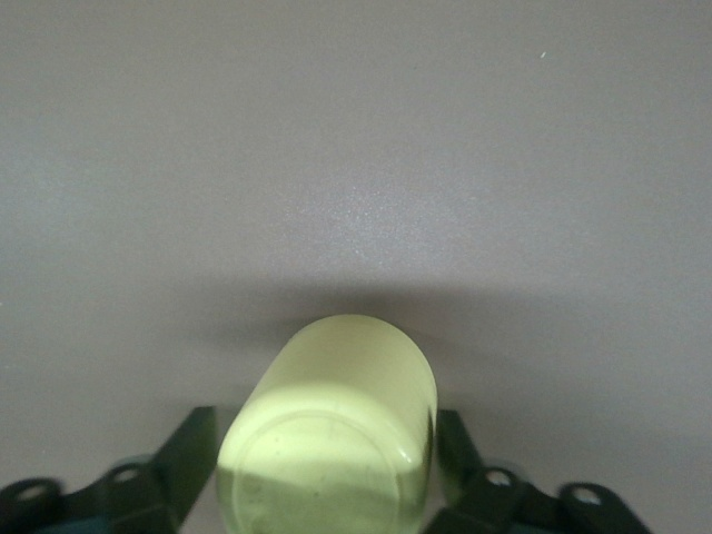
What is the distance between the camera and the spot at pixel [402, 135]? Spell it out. Nineteen centimetres
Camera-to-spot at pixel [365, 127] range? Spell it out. Nineteen centimetres
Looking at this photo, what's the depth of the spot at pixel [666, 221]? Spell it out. Eighteen centimetres
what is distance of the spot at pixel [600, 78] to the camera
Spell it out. Eighteen centimetres
